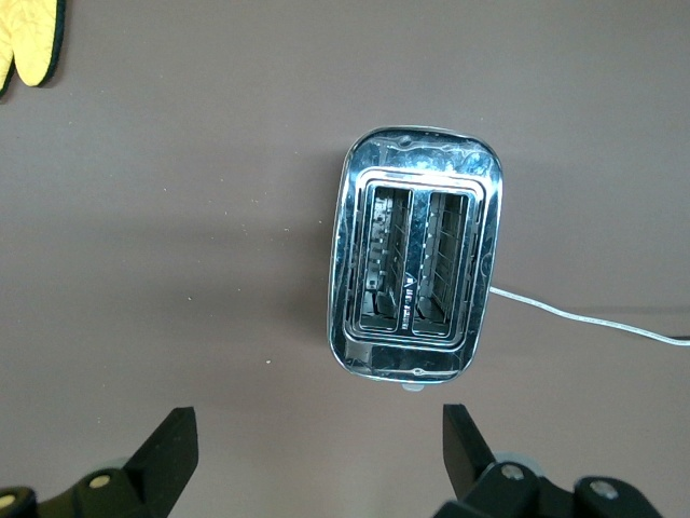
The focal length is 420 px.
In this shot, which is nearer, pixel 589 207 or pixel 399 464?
pixel 589 207

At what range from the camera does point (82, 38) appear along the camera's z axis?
0.543 meters

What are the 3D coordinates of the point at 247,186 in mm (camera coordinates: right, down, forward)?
(-137, -102, 569)

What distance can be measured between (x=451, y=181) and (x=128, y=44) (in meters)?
0.466

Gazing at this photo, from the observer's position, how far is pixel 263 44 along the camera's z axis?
1.768ft

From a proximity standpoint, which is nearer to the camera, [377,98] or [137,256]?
[377,98]

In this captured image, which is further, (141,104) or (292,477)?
(292,477)

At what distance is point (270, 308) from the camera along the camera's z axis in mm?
597

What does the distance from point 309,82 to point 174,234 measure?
0.278 metres

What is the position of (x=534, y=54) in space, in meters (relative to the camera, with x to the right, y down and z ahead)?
(0.239, -0.264, 0.530)

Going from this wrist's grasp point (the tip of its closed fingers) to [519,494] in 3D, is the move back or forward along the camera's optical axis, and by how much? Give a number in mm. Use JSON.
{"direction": "back", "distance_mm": 67}

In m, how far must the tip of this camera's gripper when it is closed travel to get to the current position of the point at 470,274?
0.278

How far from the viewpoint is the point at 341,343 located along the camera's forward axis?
0.416 metres

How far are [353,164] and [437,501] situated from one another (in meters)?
0.543

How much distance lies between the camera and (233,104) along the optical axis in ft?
1.811

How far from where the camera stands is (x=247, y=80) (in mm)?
547

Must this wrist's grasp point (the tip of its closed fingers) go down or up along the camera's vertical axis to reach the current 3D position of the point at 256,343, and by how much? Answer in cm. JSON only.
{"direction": "down", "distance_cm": 6.1}

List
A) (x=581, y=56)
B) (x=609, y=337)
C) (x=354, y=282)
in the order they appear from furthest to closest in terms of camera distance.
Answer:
(x=609, y=337), (x=581, y=56), (x=354, y=282)

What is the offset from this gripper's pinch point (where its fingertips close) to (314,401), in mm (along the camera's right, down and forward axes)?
(-39, 150, 455)

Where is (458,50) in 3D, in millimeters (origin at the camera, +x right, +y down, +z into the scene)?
(143, -270, 532)

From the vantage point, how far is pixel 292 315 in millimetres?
598

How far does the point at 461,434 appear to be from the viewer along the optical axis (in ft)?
0.412

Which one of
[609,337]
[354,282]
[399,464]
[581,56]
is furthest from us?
[399,464]

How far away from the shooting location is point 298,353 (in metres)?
0.607

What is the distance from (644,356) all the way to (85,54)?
87.3cm

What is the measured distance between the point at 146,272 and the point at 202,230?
0.339 feet

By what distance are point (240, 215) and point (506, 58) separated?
405 millimetres
